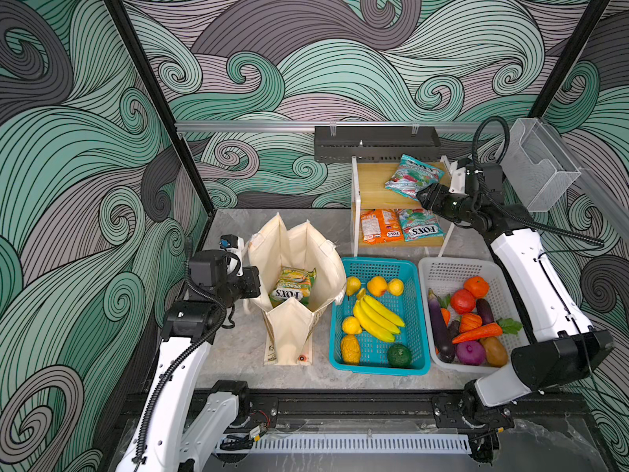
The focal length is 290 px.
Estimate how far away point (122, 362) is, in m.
0.761
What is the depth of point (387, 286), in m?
0.947
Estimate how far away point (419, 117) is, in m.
0.963
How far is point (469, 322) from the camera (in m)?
0.843
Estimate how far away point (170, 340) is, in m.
0.453
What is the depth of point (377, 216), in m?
0.951
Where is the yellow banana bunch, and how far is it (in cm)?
(377, 321), 87.8 cm
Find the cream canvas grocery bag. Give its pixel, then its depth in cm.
(289, 328), 76.5 cm
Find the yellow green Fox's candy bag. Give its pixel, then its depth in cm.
(292, 282), 88.2 cm
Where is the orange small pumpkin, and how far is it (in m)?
(468, 321), 0.842 m
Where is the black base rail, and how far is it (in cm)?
(327, 408), 78.6 cm
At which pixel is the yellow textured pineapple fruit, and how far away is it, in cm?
(350, 349), 81.1 cm
